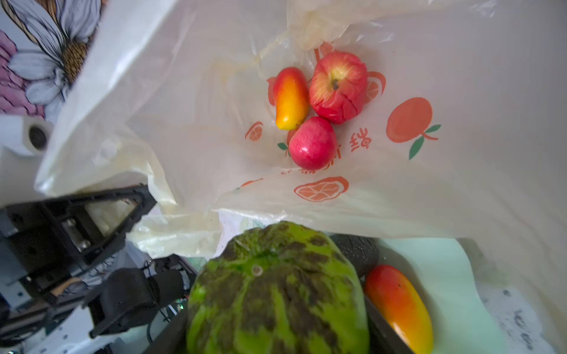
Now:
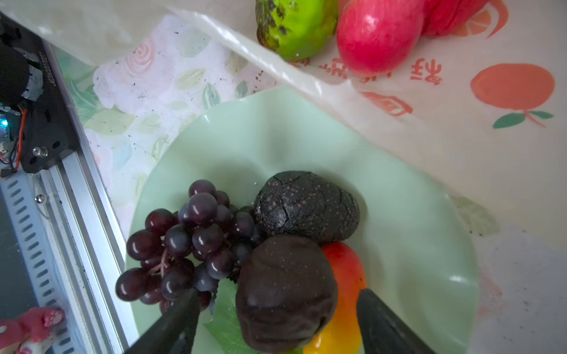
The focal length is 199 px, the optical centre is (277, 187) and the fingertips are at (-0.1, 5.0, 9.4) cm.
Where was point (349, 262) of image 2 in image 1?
[393, 279]
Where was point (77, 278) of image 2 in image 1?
out of view
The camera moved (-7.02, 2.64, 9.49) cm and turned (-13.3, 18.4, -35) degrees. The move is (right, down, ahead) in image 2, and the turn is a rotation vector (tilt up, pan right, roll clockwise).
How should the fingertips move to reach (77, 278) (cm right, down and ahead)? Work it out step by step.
Same point in image 1: out of view, so can't triangulate
Estimated depth ≈ 22.3 cm
Right of the camera ≈ -22.6 cm
Down from the camera ≈ 9.6 cm
Offset = (right, down, depth) − fingertips = (-22.6, 9.6, 22.3) − (-0.1, 5.0, 9.4) = (-22.5, 4.6, 12.9) cm
Between the fingers? no
